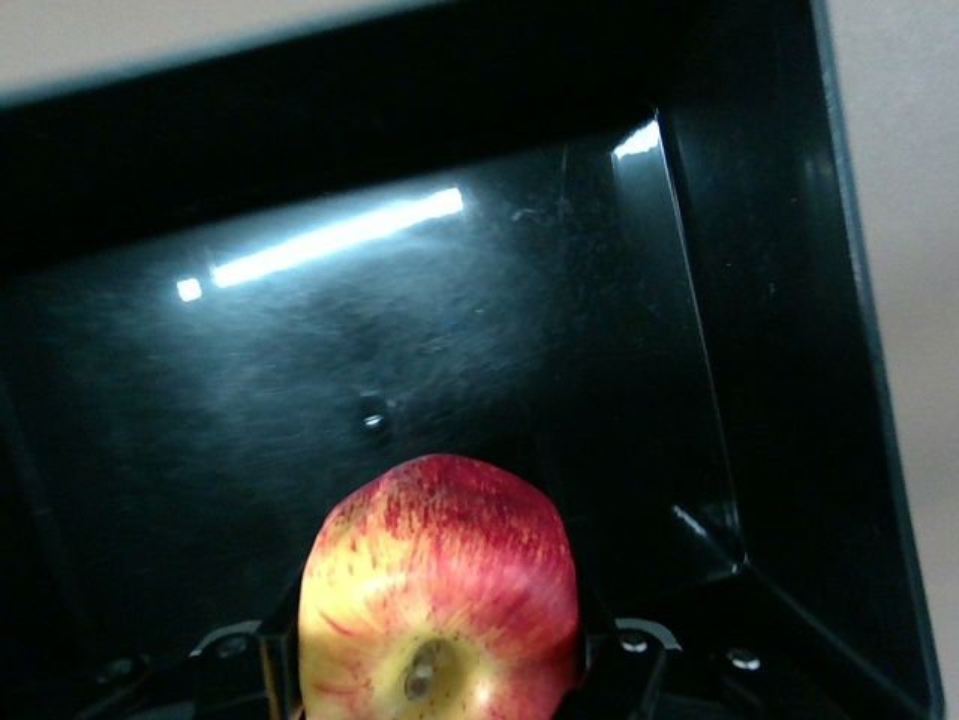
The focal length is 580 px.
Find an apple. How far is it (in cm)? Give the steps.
Location: (436, 588)
Edges: (300, 587), (576, 587)
Size in pixels = 576 - 300 = 276 px
True size ≈ 6.0 cm
Depth = focal length · true size / size in pixels = 580 · 6.0 / 276 = 12.6 cm
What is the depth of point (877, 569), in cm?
18.3
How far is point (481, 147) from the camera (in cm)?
24.4
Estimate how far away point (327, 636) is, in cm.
11.6
